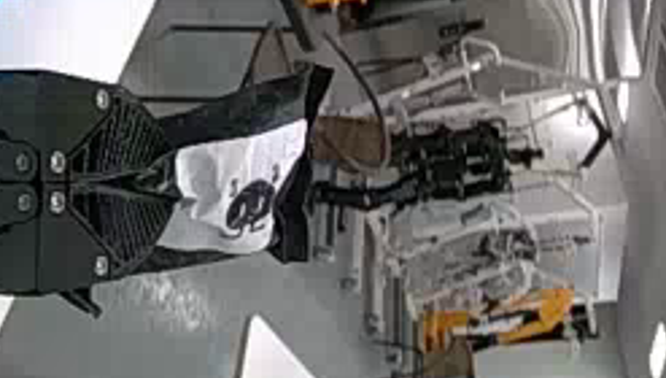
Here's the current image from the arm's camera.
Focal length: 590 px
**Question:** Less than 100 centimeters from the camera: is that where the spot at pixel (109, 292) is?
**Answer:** No.

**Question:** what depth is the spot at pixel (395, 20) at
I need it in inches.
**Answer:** 201.9 inches.

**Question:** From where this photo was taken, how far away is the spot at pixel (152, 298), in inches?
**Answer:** 79.7 inches.

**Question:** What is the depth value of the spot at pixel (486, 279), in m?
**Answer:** 4.945 meters.

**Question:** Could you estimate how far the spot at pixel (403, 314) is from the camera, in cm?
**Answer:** 544.6 centimeters.

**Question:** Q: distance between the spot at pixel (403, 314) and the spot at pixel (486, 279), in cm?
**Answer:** 91.5 centimeters.

